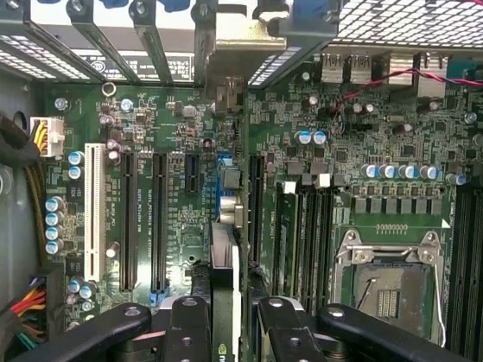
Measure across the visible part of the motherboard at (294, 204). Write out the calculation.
Actual size ≈ 27.3 cm
Endpoints: (47, 192), (453, 212)
Apparent size = sqrt((453 - 47)^2 + (212 - 192)^2) = 406 px
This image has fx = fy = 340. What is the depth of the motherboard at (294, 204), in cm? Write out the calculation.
Distance = focal length * actual size / apparent size = 340 * 27.3 / 406 = 22.9 cm
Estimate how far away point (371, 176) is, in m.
0.218
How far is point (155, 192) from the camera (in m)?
0.218
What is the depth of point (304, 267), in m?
0.227
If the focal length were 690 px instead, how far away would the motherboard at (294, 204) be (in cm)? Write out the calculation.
Distance = focal length * actual size / apparent size = 690 * 27.3 / 406 = 46.4 cm
